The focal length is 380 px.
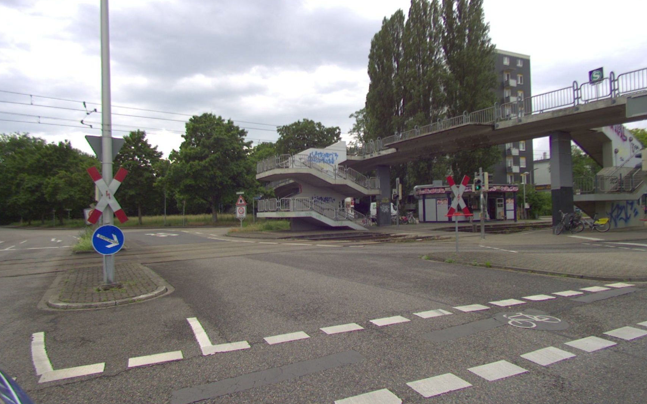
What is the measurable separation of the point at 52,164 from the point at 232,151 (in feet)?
113

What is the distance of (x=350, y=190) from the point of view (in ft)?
90.0

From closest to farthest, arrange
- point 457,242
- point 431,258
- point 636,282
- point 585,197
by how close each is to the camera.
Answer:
point 636,282
point 431,258
point 457,242
point 585,197

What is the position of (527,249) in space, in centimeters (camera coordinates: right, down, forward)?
(700, 158, 1323)

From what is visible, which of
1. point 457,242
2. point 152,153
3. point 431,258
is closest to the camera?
point 431,258

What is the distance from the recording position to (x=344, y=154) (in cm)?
3011

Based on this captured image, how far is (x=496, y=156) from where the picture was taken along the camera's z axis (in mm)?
54268

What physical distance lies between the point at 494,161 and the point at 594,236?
40955 mm

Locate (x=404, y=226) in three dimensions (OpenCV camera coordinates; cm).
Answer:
(669, 196, 3138)

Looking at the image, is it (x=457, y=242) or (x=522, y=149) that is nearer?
(x=457, y=242)

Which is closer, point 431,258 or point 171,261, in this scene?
point 431,258

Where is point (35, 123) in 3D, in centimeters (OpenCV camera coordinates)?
(-1110, -296, 1413)

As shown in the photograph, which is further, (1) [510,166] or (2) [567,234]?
(1) [510,166]

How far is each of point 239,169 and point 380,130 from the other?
27.3 metres

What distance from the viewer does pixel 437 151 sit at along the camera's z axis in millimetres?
25918

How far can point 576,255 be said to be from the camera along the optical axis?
35.7 ft

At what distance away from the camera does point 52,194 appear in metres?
50.0

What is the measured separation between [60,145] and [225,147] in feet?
124

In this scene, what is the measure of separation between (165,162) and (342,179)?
2420 centimetres

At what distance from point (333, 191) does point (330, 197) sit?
0.48 m

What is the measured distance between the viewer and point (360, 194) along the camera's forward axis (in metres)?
27.8

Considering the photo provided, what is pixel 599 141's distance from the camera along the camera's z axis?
22.9 metres

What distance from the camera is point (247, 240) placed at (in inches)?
855
